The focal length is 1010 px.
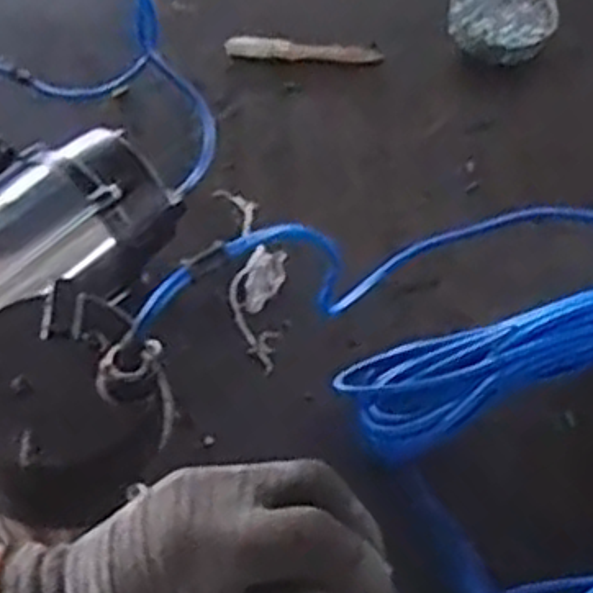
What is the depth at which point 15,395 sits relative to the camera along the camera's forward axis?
21.01 inches

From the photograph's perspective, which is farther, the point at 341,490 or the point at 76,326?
the point at 76,326

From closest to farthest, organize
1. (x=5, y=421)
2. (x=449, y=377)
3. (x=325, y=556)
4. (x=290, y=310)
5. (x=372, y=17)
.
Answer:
1. (x=325, y=556)
2. (x=5, y=421)
3. (x=449, y=377)
4. (x=290, y=310)
5. (x=372, y=17)

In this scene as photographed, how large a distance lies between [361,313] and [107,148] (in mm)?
254

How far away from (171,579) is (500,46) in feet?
2.679

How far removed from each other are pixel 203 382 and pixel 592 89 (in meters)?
0.497

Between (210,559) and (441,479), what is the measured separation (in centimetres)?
48.3

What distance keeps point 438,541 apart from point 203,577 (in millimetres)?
429

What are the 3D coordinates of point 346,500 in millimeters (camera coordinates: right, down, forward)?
(19, 79, 386)

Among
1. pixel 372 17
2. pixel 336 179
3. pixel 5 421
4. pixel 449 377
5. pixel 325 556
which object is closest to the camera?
pixel 325 556

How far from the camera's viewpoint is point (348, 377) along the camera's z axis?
813mm

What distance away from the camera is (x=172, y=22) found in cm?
105.8

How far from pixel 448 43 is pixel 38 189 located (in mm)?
481

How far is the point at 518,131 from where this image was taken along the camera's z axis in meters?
1.014

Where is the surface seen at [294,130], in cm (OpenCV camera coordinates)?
(-0.3, -15.9, 100.2)

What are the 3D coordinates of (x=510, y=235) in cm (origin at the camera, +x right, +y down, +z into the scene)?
(18.3, -5.1, 89.0)

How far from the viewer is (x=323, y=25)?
1099mm

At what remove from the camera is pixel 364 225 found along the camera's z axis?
942 millimetres

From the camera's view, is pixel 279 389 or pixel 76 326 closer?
pixel 76 326

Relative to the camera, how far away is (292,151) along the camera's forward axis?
98.5 cm

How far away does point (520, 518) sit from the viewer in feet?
2.604

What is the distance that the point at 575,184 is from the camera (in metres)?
0.970

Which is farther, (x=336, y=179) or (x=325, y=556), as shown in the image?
(x=336, y=179)
